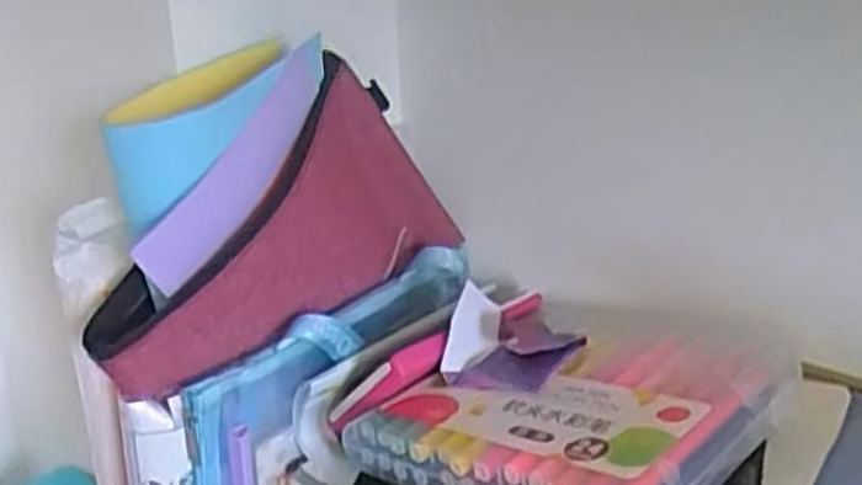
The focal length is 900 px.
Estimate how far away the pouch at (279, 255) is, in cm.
52.9
